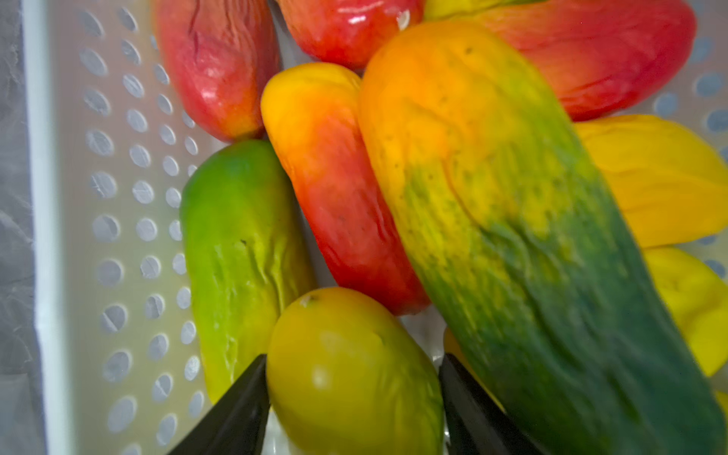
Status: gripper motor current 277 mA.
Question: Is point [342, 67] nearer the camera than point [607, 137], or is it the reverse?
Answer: Point [607, 137]

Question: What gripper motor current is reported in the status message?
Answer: The reported gripper motor current is 277 mA.

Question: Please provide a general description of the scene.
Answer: A pale perforated basket holds a collection of mango-like fruits in shades of green, yellow, orange and red. A dark gripper reaches in from the bottom of the view, around one of the fruits. A grey surface is visible along the left side.

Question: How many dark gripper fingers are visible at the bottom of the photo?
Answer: Two fingers.

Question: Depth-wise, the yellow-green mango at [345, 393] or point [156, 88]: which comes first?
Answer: The yellow-green mango at [345, 393]

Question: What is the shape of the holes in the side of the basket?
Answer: The holes are round to oval.

